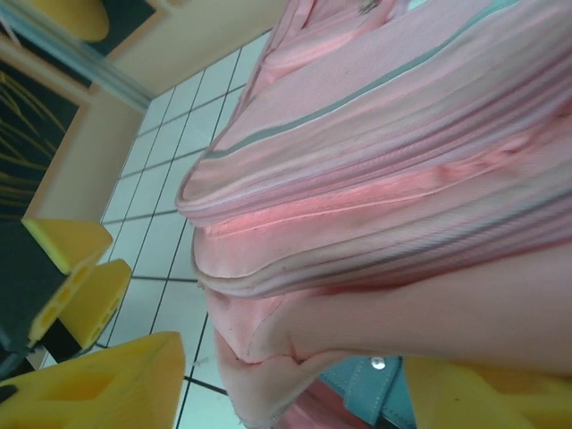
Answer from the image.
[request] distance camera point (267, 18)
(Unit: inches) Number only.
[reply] 22.2
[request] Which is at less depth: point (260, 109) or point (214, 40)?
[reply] point (260, 109)
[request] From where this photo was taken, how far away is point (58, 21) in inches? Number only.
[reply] 26.1
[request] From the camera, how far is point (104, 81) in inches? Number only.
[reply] 29.6
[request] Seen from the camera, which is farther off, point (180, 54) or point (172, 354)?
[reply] point (180, 54)
